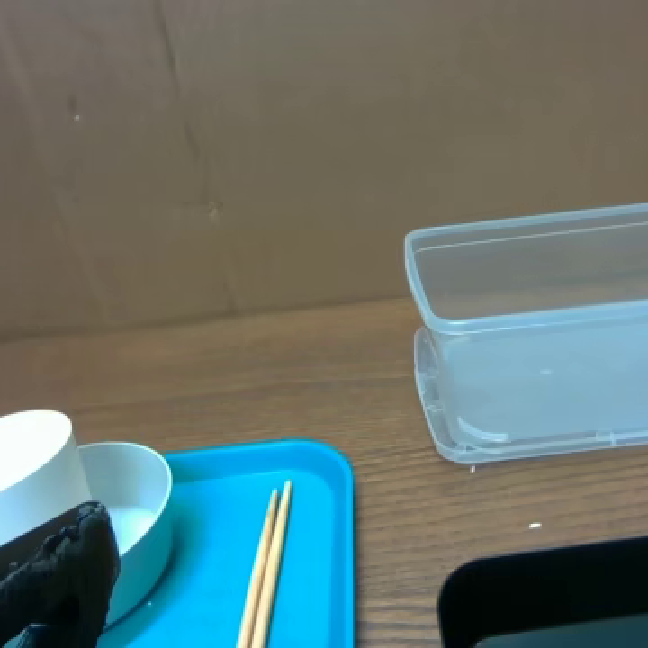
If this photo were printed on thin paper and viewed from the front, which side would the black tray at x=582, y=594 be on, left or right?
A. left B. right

B.

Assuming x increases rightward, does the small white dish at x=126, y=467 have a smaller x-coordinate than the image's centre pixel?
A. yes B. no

A.

